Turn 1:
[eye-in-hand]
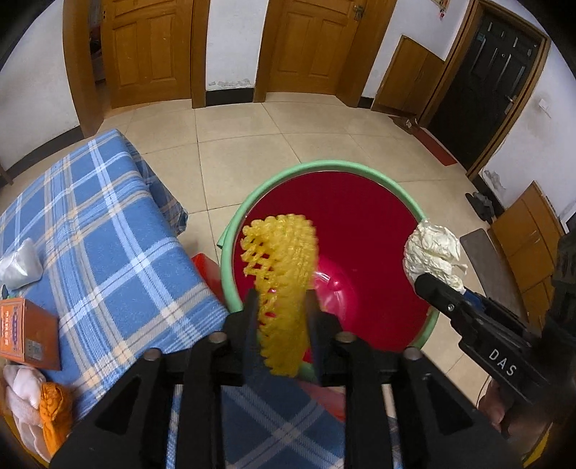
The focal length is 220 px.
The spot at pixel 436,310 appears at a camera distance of 0.178 m.
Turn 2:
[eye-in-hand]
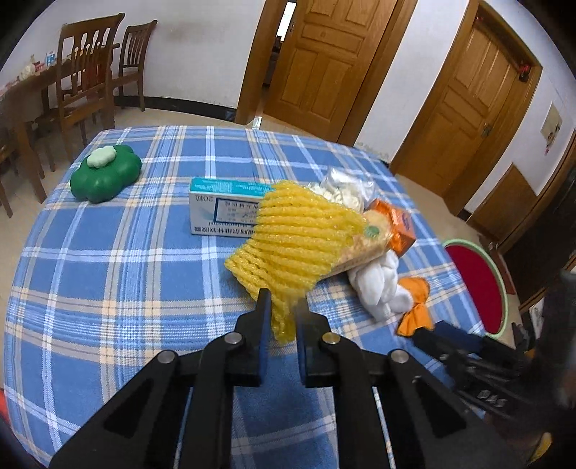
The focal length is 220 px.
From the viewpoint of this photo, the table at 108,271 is 0.138 m away.
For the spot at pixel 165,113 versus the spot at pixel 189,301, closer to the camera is the spot at pixel 189,301.
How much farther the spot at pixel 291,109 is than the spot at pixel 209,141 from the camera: 1.480 m.
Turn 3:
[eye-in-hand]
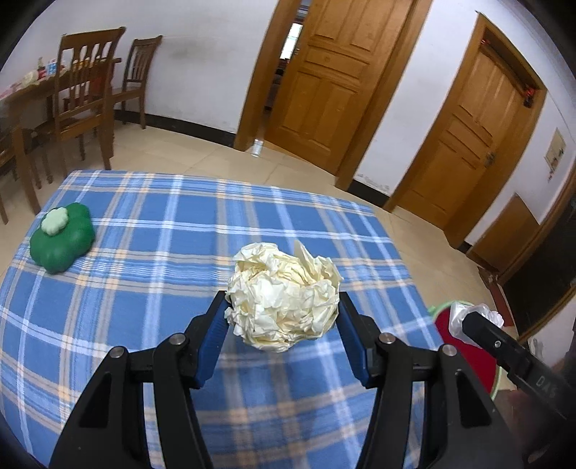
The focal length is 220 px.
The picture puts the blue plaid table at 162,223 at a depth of 0.230 m.
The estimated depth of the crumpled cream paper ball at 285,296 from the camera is 0.096 m.
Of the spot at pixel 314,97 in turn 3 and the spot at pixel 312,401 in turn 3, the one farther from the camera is the spot at pixel 314,97 in turn 3.
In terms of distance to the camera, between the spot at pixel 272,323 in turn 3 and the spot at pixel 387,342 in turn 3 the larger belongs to the spot at pixel 272,323 in turn 3.
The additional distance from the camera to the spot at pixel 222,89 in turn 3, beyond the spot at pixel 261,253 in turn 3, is 1.266 m.
